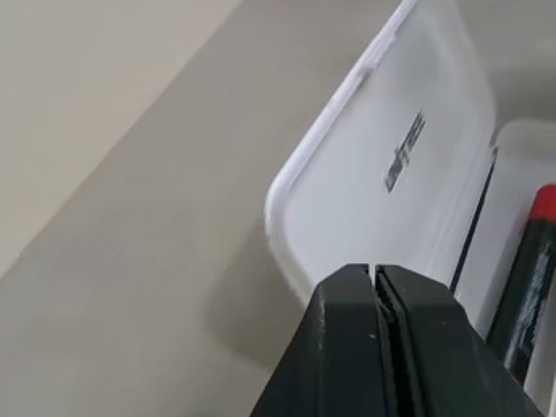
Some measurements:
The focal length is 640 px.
camera-to-spot at pixel [490, 325] distance: 0.24 m
distance camera to the spot at pixel [464, 149]: 0.28 m
the spot at pixel [235, 28] depth value: 0.49 m
nearer item, the spot at pixel [0, 301] vs the spot at pixel [500, 319]: the spot at pixel [500, 319]
camera range to the spot at pixel [188, 68]: 0.46 m
straight-line distance the spot at pixel [235, 28] to the spot at pixel [144, 144]: 0.14 m
